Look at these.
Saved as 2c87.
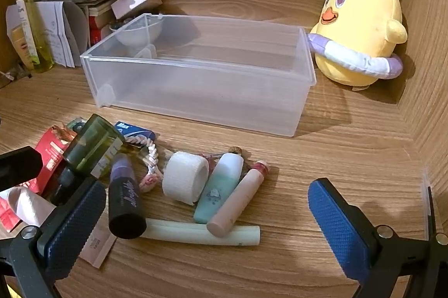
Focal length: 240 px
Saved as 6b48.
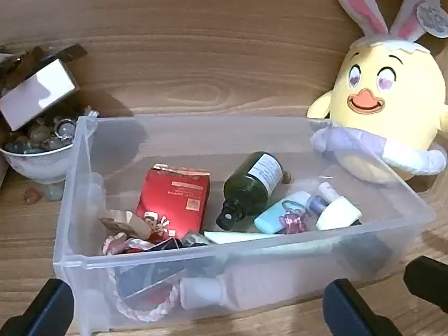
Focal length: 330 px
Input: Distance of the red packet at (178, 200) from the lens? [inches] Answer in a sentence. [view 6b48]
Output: The depth is 10.6 inches.
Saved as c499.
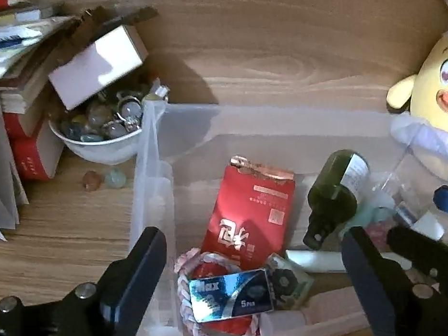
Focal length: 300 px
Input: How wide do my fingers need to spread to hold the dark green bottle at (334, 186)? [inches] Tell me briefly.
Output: Somewhere near 1.6 inches.
